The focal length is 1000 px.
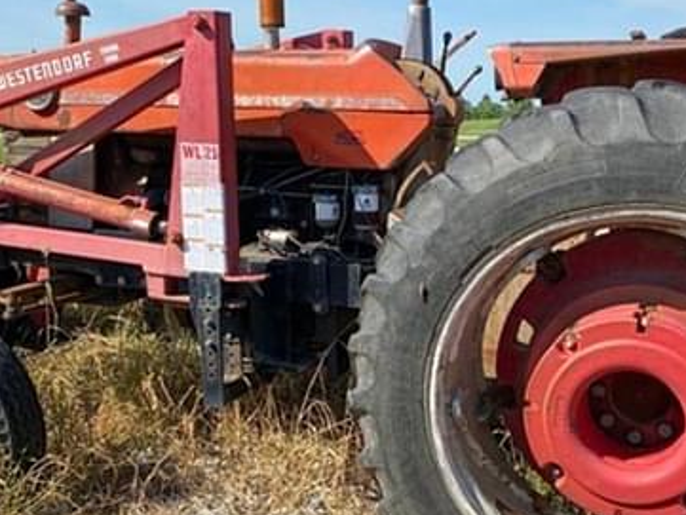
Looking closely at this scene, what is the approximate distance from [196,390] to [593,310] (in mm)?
2023

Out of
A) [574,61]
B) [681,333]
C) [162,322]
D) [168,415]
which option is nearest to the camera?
[681,333]

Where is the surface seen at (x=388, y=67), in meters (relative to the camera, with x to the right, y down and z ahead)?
(0.15, -0.62, 3.29)

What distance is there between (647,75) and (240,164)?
4.78 ft

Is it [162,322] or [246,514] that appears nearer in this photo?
[246,514]

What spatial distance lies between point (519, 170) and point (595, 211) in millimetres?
181

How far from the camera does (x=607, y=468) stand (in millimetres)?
2169

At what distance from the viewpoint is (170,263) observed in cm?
312

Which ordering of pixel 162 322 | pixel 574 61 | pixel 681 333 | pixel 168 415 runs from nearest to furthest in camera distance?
pixel 681 333 → pixel 574 61 → pixel 168 415 → pixel 162 322

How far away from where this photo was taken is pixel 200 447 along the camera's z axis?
3.49 meters

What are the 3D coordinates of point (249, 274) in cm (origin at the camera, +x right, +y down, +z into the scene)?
(-28, 5, 305)

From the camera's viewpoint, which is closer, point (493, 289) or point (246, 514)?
point (493, 289)

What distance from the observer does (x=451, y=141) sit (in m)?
3.59

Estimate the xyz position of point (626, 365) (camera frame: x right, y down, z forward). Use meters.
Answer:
(0.61, 0.23, 2.11)

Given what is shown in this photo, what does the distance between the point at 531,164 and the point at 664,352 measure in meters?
0.49

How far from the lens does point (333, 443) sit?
3374 millimetres

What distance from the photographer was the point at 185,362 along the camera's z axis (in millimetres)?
4116

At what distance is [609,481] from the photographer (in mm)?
2161

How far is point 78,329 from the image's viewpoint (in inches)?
186

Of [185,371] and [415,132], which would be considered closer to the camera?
[415,132]

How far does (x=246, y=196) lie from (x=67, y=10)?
96cm

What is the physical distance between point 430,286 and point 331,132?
1.33 m

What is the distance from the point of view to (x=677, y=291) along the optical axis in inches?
85.4
